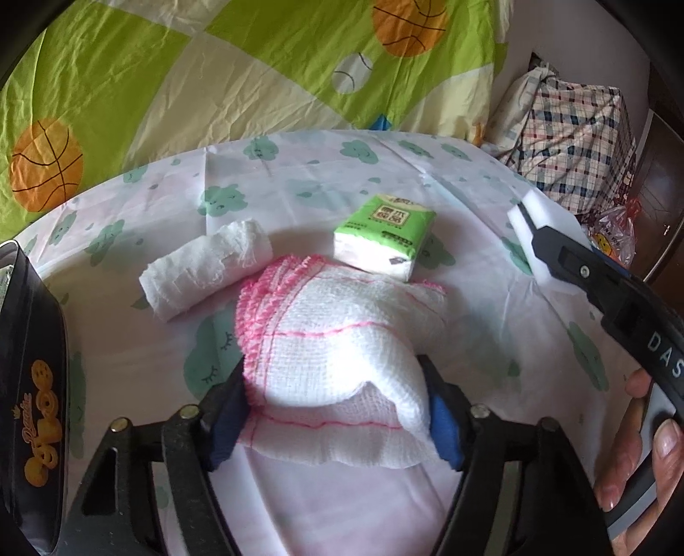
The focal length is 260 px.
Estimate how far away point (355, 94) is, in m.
0.306
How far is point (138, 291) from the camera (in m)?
0.142
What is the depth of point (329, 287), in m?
0.118
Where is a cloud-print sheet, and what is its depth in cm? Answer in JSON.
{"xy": [470, 240], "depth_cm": 20.2}
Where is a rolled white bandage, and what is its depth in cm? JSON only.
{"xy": [205, 270], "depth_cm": 12.8}
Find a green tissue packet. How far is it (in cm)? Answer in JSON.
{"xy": [383, 238], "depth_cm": 14.4}
